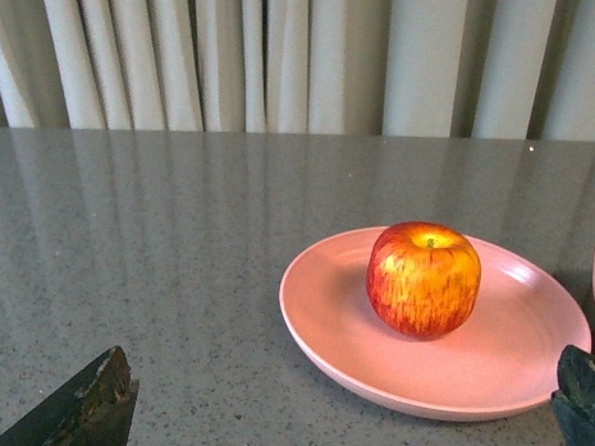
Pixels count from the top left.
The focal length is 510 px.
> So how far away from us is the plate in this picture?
31.6 cm
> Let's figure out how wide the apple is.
6.8 cm
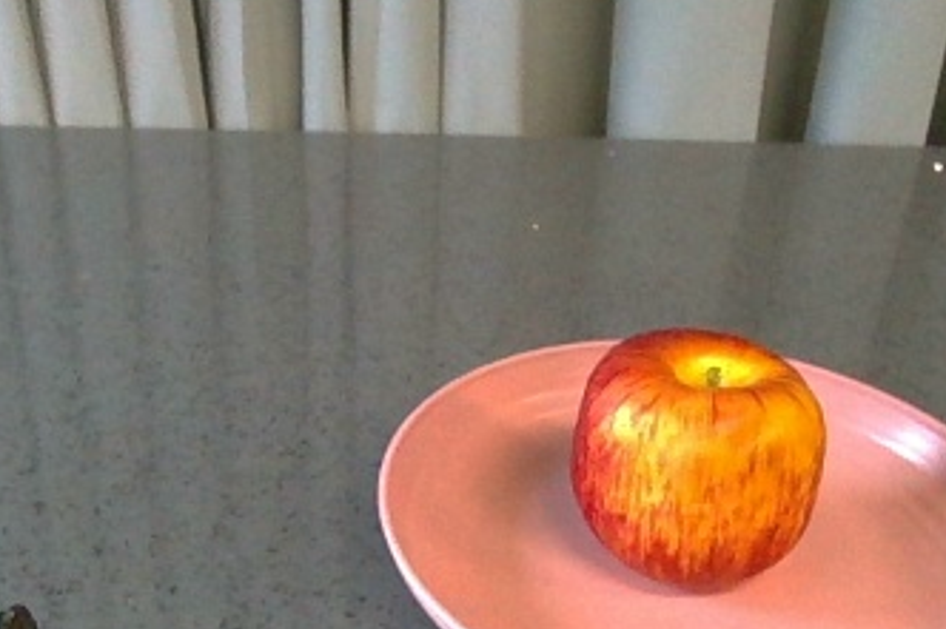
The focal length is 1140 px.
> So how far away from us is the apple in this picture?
30.1 cm
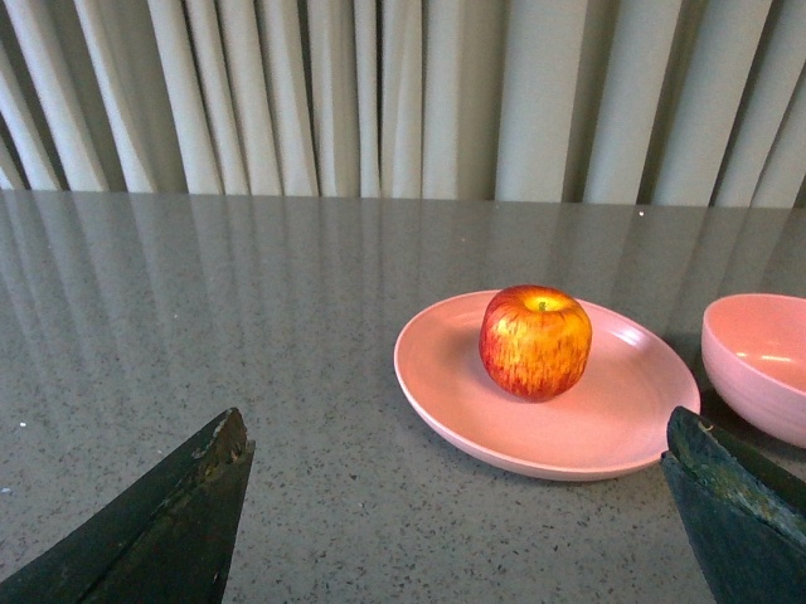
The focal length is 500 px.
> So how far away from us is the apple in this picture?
30.1 cm
